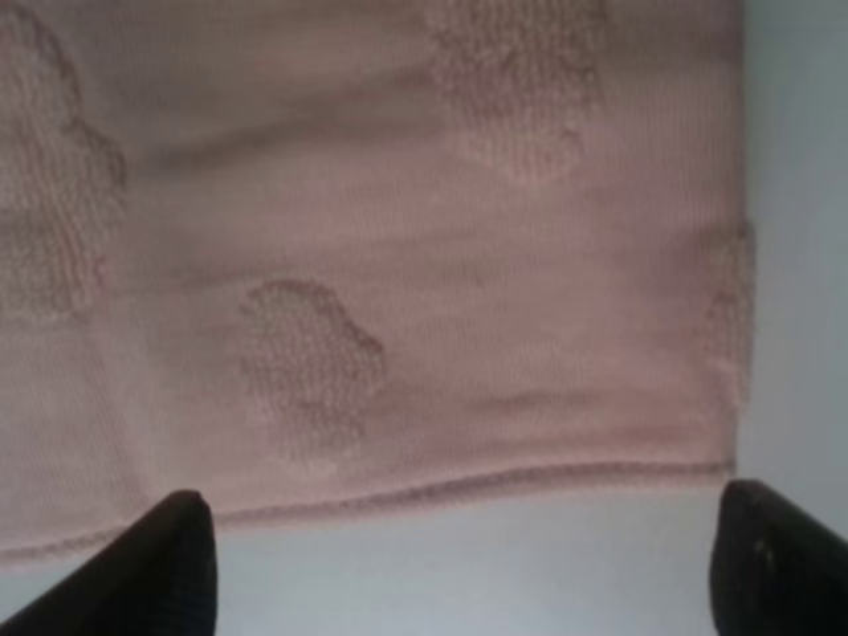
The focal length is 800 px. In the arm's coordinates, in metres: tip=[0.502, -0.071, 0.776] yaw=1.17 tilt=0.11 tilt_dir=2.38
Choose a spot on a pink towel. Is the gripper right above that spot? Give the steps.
Pink towel: pixel (346, 257)
Where the gripper would land: (438, 402)
Offset right in the image: about -0.018 m
Offset up in the image: about 0.030 m
Image right, in the arm's axes = (cos(yaw), sin(yaw)) = (cos(1.17), sin(1.17)) = (0.390, 0.921)
Image up, in the arm's axes = (-sin(yaw), cos(yaw)) = (-0.921, 0.390)
Move = offset right * image right + offset up * image up = -0.018 * (0.390, 0.921) + 0.030 * (-0.921, 0.390) = (-0.035, -0.005) m
Target = tip + move = (0.502, -0.071) + (-0.035, -0.005) = (0.467, -0.076) m
Distance to move = sqrt((-0.035)^2 + (-0.005)^2) = 0.035 m
Lined up (within 0.02 m)? 0.035 >= 0.02, so no
